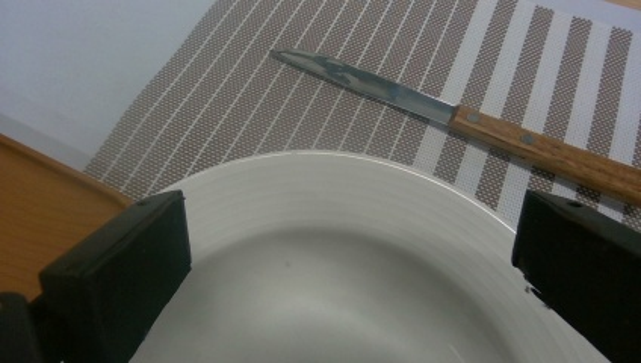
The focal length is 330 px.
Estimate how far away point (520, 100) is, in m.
0.180
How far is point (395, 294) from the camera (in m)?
0.133
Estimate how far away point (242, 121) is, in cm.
17.7
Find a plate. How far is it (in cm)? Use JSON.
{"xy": [354, 271], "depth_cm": 13.5}
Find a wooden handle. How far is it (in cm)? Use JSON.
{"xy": [606, 176], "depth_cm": 15.1}
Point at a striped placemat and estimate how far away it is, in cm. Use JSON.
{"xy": [510, 58], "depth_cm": 19.1}
